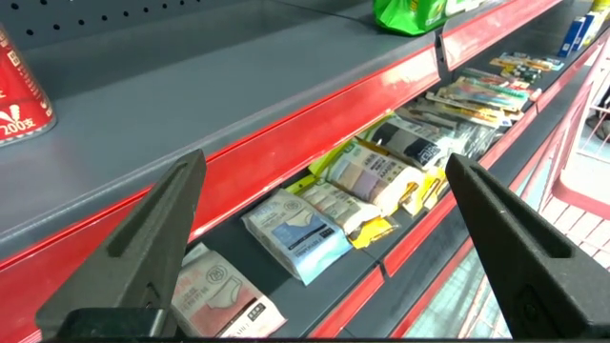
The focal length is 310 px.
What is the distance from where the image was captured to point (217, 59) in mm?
303

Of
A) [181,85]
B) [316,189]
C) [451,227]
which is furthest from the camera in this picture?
[451,227]

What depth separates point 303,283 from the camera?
57.9cm

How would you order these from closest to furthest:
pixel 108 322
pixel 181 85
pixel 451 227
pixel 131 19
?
pixel 108 322, pixel 181 85, pixel 131 19, pixel 451 227

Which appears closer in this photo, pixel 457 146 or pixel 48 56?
pixel 48 56

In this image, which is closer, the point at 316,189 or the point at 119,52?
the point at 119,52

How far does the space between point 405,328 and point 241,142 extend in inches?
35.33

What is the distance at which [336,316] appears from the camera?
1.815ft

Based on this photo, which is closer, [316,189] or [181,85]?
[181,85]

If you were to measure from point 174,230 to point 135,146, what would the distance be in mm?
121

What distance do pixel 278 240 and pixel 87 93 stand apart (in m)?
0.410

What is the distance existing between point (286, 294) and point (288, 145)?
415 mm

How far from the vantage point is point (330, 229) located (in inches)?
24.25

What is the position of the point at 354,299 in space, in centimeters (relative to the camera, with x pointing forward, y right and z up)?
(57.7, 9.2, -22.6)

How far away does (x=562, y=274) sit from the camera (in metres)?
0.074

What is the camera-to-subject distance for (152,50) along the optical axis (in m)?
0.335

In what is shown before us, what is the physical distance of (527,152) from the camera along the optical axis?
128.2cm

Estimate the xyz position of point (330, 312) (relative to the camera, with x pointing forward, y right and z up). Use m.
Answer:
(0.550, 0.046, -0.237)

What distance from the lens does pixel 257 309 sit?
0.520 metres

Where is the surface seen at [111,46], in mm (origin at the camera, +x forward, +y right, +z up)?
(350, -217, 147)

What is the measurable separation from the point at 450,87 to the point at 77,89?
1.062 metres

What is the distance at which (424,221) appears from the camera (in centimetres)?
68.8

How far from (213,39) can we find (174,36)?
5.4cm
